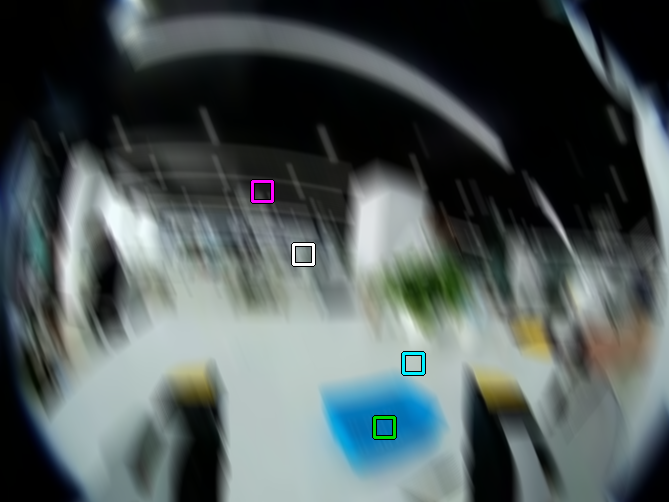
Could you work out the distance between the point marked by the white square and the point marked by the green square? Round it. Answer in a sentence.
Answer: I get 320 centimetres.
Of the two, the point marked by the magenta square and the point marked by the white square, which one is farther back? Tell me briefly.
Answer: the point marked by the magenta square
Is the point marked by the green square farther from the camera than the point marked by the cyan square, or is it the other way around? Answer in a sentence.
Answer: The point marked by the cyan square sits farther back.
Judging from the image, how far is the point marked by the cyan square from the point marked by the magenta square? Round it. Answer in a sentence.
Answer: The distance is about 443 centimetres.
